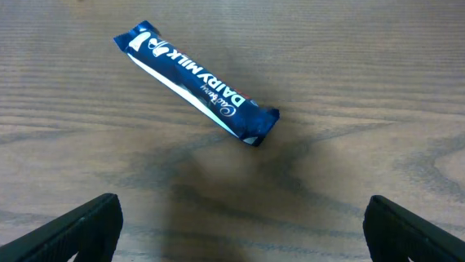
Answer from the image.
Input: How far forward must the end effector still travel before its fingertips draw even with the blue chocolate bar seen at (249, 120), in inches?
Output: 3.9 in
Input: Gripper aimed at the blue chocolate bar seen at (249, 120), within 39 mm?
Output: yes
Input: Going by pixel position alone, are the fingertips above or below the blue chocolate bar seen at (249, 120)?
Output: below
